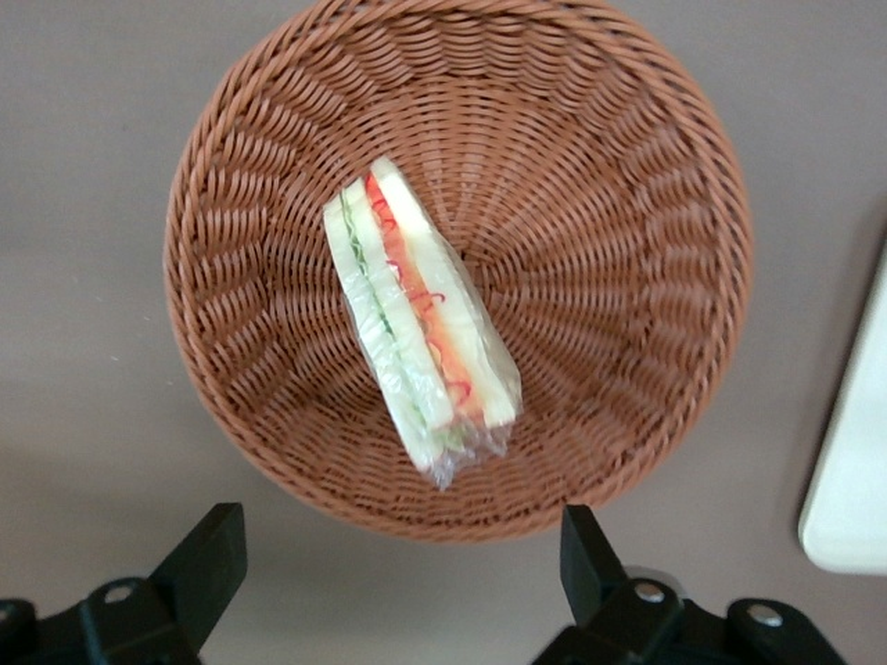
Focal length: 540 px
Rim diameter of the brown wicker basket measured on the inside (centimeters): 27cm
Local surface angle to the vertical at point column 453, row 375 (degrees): 46 deg
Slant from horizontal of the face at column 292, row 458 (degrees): 64 deg
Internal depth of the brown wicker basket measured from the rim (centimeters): 5cm
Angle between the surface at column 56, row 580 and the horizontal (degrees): 0 deg
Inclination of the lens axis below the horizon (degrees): 72 deg
